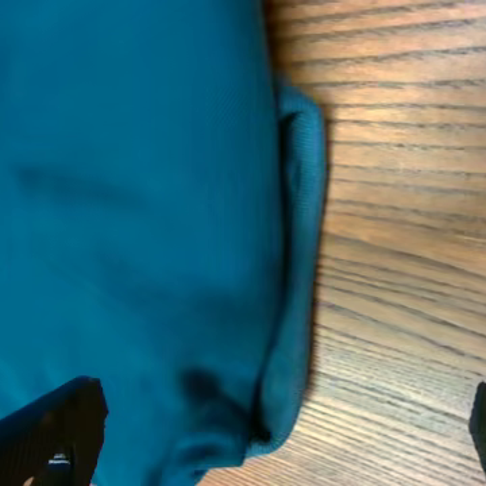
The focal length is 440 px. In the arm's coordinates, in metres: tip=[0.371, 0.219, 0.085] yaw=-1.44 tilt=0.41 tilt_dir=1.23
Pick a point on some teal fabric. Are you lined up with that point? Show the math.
Teal fabric: at (116, 153)
Where the gripper would land: (370, 275)
Gap right in the picture ≈ -0.100 m
Gap up in the picture ≈ 0.047 m
Picture right, in the arm's axes = (cos(yaw), sin(yaw)) = (cos(-1.44), sin(-1.44)) = (0.130, -0.991)
Picture up, in the arm's axes = (-sin(yaw), cos(yaw)) = (0.991, 0.130)
Move = gap right × picture right + gap up × picture up = -0.100 × (0.130, -0.991) + 0.047 × (0.991, 0.130) = (0.034, 0.105) m
New position = tip + move = (0.371, 0.219) + (0.034, 0.105) = (0.405, 0.324) m
Length of the move = √(0.034² + 0.105²) = 0.110 m
Lined up (within 0.02 m)? 0.110 ≥ 0.02, so no
